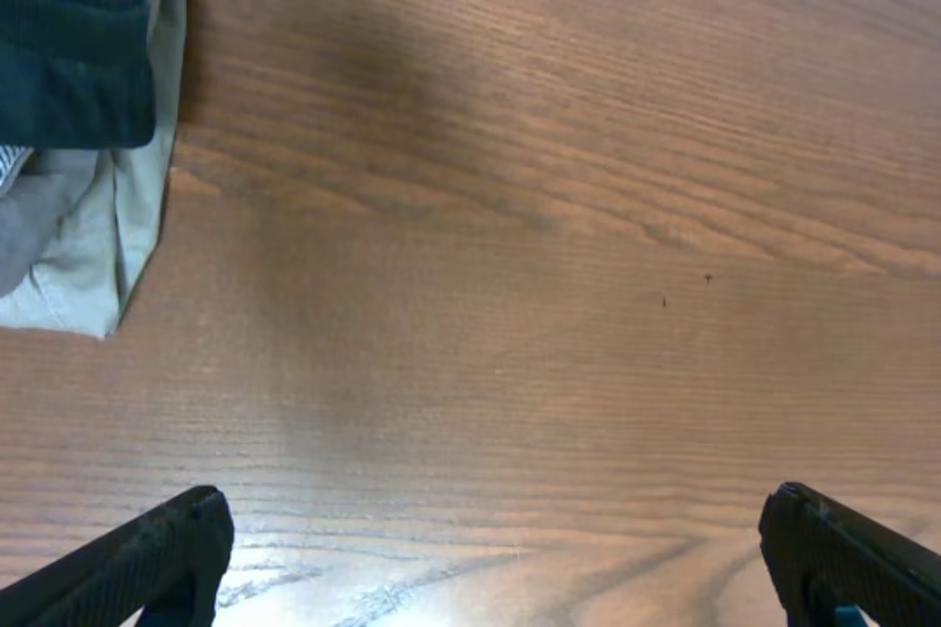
(1) If the camera pans steadily, which direction, right or left, keeps the white cloth at (70, 296) in view the longest?
Solution: left
(2) With 12 o'clock as straight ahead, which is closer to the direction of the white cloth at (70, 296) for a viewer in front of the camera looking back at it: 3 o'clock or 9 o'clock?
Solution: 3 o'clock
